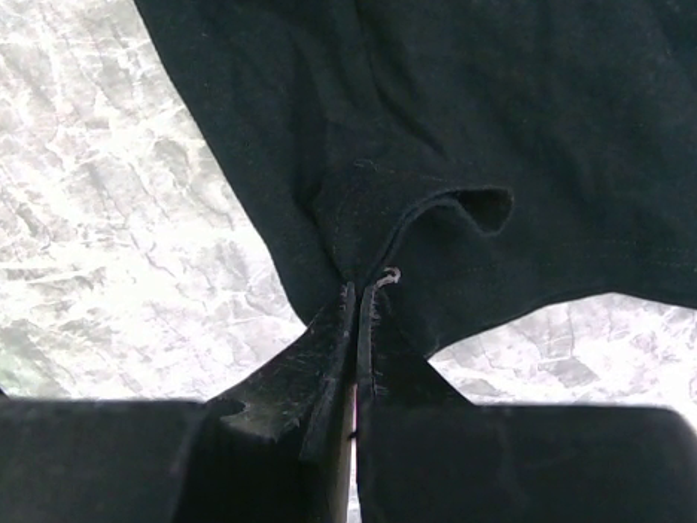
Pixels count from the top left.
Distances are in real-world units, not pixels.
| d(the spot at pixel [240, 140], the spot at pixel [20, 221]) | 81 millimeters |
| closer to viewer the spot at pixel [325, 178] vs the spot at pixel [307, 507] | the spot at pixel [307, 507] |
| Euclidean distance the spot at pixel [183, 224] to the spot at pixel [264, 218] | 30 millimeters |
| d(the spot at pixel [325, 178], the spot at pixel [261, 221]) | 26 millimeters |
| measured depth of the spot at pixel [261, 221] | 203 millimeters |
